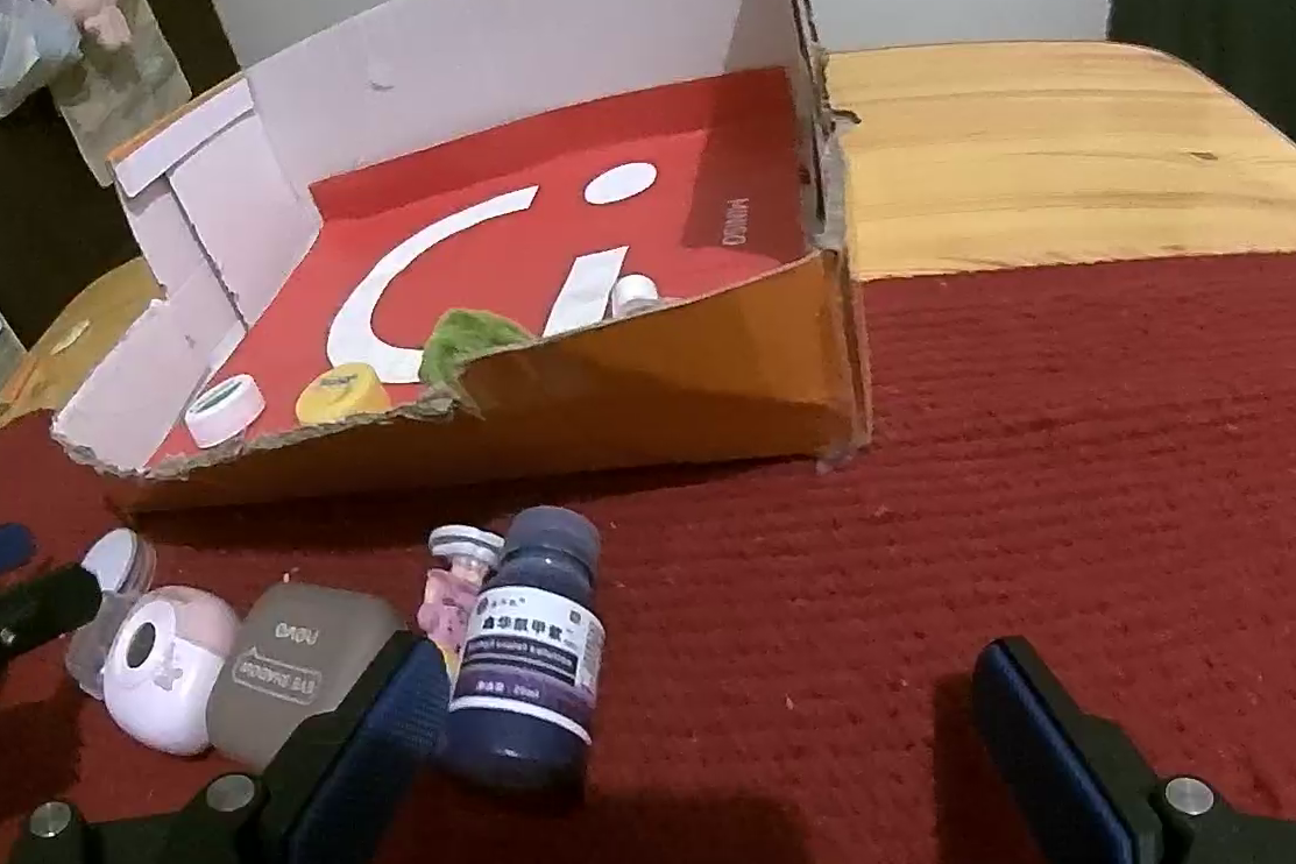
- width across the dark blue bottle at x=531, y=648: 2.5cm
- Euclidean the dark blue bottle at x=531, y=648–the small pink figurine at x=455, y=589: 3.4cm
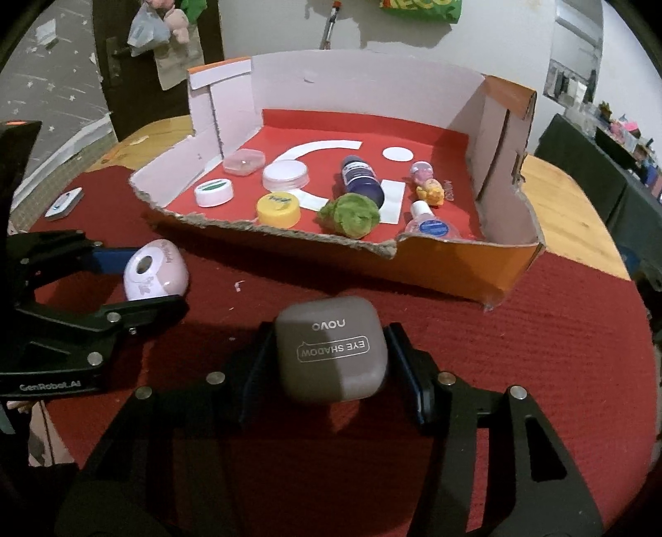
- width across the taupe eye shadow case at x=331, y=349: 4.6cm
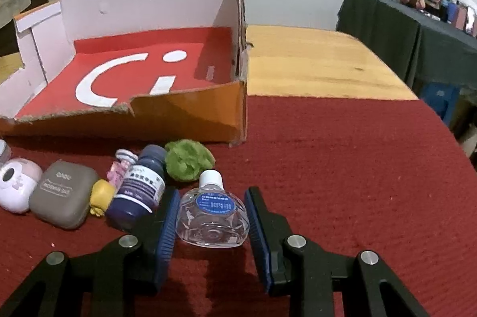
- width across the fuzzy green ball at x=188, y=159: 3.3cm
